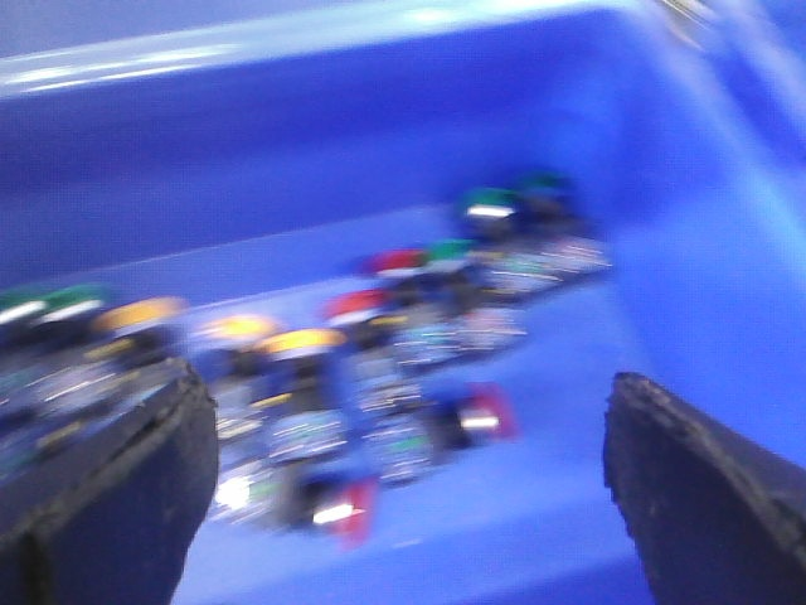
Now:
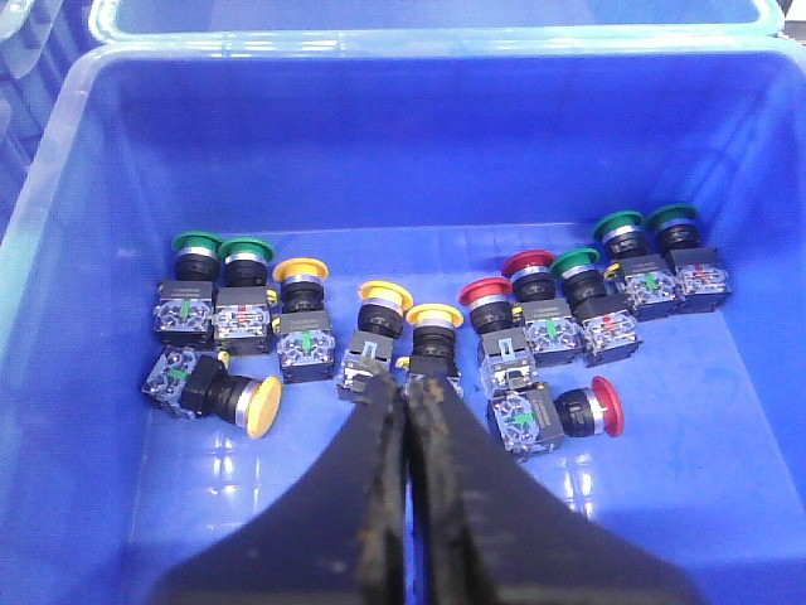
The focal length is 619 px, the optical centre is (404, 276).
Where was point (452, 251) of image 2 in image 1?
[317, 254]
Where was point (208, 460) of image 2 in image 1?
hidden
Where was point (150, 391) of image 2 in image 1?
out of view
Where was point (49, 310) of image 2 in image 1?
out of view
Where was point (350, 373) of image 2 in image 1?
hidden
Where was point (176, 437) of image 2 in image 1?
hidden
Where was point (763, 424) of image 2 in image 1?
hidden
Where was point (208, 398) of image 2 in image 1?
hidden
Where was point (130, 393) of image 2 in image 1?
out of view
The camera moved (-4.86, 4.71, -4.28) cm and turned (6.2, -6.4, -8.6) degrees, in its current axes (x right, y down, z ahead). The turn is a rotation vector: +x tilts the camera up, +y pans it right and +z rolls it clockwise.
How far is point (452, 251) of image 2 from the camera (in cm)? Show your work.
Same point in image 1: (317, 254)
Lens distortion: small
Without the rotation = (317, 254) rotated by (-6.2, 6.4, 8.6) degrees = (386, 313)
Shift in x = 386 - 452 = -66 px
Pixels from centre = 386 - 404 = -18 px
Depth = (focal length * move right - pixels from centre * move ahead) / shift = (619 * (-4.86) - (-18) * (-4.28)) / (-66) = (-3008.34 - 77.04) / (-66) = -3085.38 / (-66) = 46.7 cm
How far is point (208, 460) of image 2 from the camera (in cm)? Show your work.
Same point in image 1: hidden, so can't triangulate
Estimated depth ~ 37.7 cm
